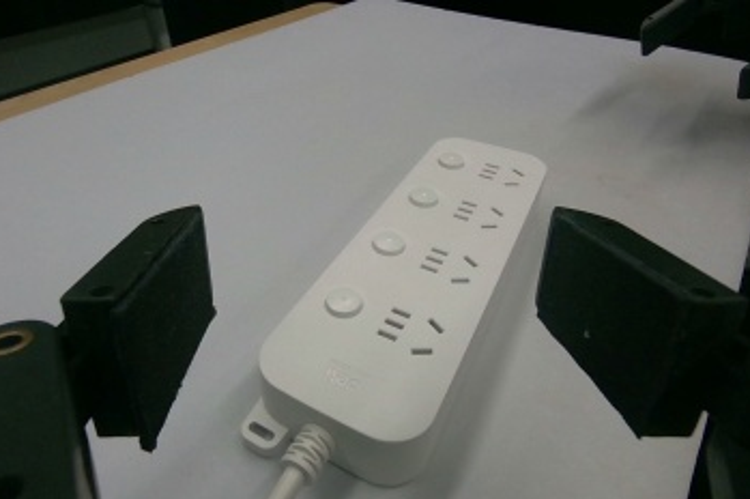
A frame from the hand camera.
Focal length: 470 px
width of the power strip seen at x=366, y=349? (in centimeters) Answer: I'd put it at 6.6 cm.
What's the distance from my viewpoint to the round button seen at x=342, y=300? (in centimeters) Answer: 18.6 cm or so.
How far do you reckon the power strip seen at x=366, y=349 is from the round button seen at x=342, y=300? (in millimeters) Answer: Straight line: 24 mm.
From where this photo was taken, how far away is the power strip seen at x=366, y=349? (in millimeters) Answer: Roughly 171 mm.
